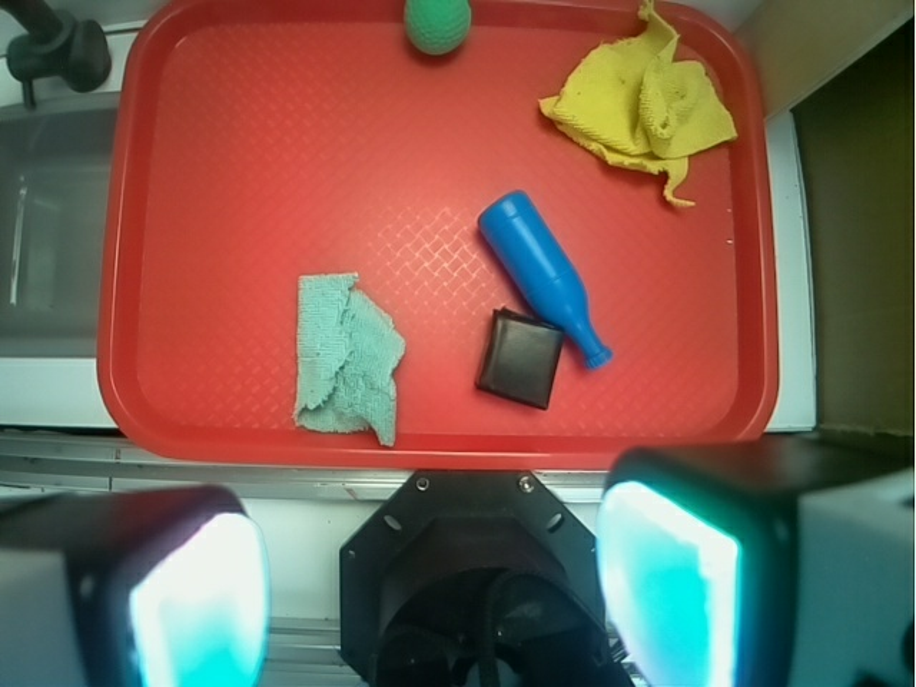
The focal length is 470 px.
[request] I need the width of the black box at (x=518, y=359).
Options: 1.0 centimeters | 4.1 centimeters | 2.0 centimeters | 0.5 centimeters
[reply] 4.1 centimeters
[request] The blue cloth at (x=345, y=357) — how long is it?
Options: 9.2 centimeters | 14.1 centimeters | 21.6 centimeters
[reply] 9.2 centimeters
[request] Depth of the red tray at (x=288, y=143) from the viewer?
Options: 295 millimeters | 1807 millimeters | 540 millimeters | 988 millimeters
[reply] 295 millimeters
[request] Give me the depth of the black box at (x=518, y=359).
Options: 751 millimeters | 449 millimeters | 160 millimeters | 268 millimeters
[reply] 268 millimeters
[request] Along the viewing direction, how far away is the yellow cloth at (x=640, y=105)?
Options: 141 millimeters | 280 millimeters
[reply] 280 millimeters
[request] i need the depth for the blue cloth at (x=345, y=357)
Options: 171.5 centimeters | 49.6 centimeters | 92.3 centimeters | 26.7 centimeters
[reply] 26.7 centimeters
